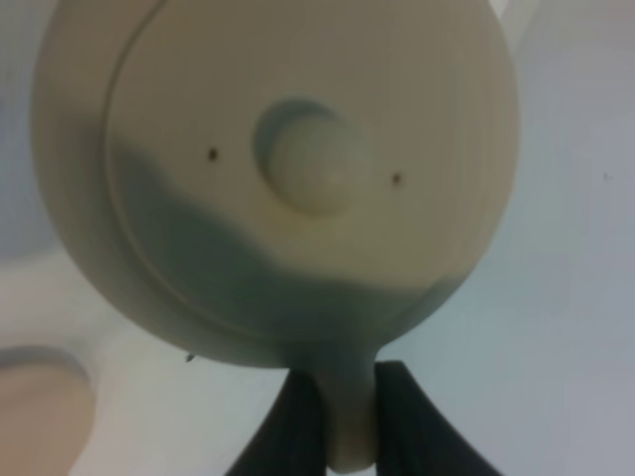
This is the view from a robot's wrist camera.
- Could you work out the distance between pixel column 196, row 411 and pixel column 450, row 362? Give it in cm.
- Approx. 19.0 centimeters.
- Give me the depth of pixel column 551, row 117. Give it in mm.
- Approx. 375 millimeters.
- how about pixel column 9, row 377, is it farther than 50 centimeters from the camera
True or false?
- False.
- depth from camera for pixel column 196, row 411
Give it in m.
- Approx. 0.360 meters.
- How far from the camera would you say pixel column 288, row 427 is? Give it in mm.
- Approx. 91 millimeters.
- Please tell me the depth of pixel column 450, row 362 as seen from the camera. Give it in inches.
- Approx. 17.5 inches.
